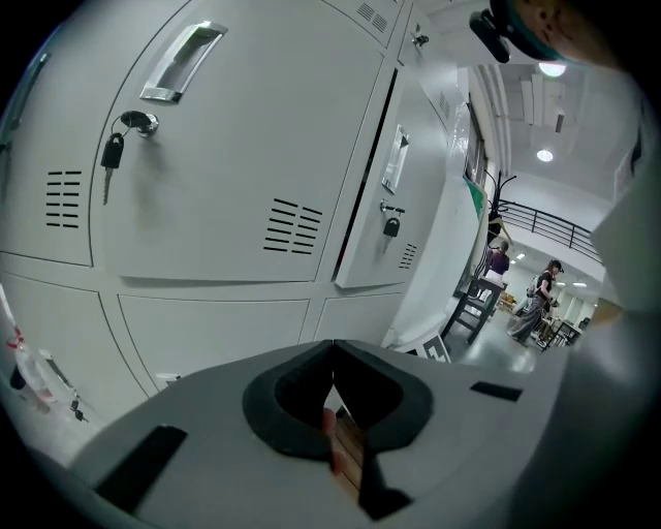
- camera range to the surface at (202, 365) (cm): 17.4
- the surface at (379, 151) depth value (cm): 19.6
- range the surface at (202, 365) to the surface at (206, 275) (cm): 16.2
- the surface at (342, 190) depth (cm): 20.2
